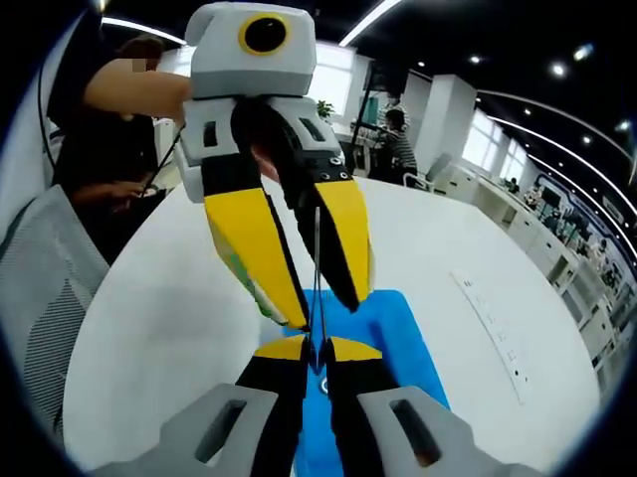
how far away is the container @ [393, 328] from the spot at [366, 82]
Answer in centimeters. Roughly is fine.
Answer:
197
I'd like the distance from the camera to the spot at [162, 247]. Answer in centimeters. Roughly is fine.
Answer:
25
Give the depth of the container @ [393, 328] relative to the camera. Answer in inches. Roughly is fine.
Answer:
8
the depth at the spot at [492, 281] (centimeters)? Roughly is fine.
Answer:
34
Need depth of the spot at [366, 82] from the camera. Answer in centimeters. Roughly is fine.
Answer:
143
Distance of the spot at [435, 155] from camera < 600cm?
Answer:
yes
